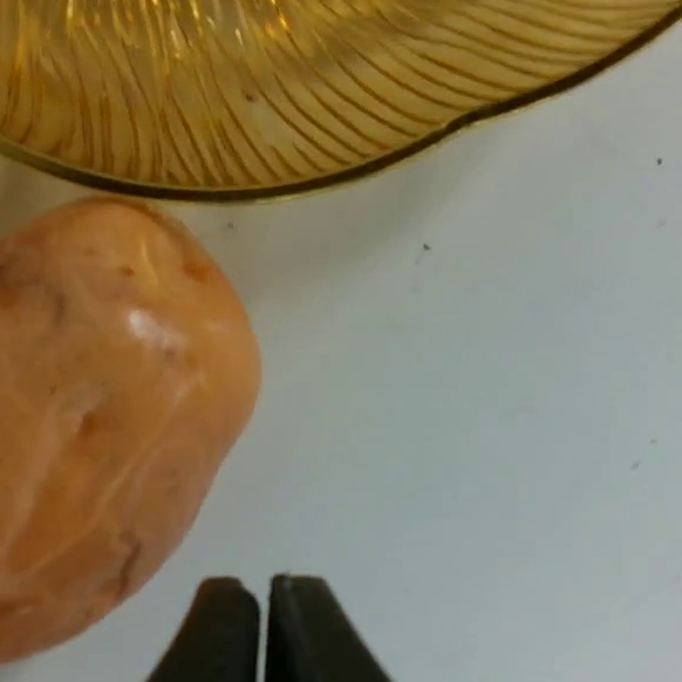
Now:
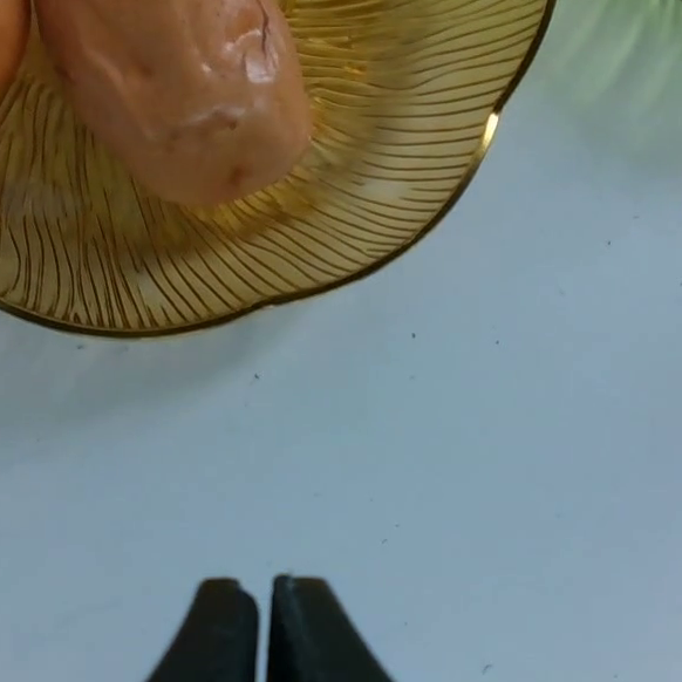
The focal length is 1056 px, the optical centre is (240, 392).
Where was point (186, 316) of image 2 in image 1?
[341, 157]
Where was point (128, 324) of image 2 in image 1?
[252, 177]
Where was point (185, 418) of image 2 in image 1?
[334, 317]
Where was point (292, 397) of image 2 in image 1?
[485, 271]
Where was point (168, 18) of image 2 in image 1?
out of view
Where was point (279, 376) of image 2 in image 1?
[464, 242]
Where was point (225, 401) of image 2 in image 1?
[389, 286]
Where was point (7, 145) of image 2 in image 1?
out of view
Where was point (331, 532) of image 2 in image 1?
[556, 460]
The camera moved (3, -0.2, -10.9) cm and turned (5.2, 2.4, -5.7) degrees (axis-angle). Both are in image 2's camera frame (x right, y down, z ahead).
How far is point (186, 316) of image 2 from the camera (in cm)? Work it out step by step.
Same point in image 1: (341, 157)
Lens distortion: small
With the camera's turn undone = (341, 157) rotated by (-5.2, -2.4, 5.7) degrees = (313, 265)
Disparity in x = 313 − 186 = 127 px
Pixels from centre = 313 − 240 = 73 px
Depth = (focal length × move right − pixels from centre × move ahead) ÷ disparity = (1056 × 3 − 73 × (-10.9)) ÷ 127 = (3168 − (-795.7)) ÷ 127 = 3963.7 ÷ 127 = 31.2 cm
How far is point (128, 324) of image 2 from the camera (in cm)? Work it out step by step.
Same point in image 1: (252, 177)
Lens distortion: small
With the camera's turn undone = (252, 177) rotated by (-5.2, -2.4, 5.7) degrees = (224, 275)
Disparity in x = 224 − 128 = 96 px
Pixels from centre = 224 − 240 = -16 px
Depth = (focal length × move right − pixels from centre × move ahead) ÷ disparity = (1056 × 3 − (-16) × (-10.9)) ÷ 96 = (3168 − 174.4) ÷ 96 = 2993.6 ÷ 96 = 31.2 cm
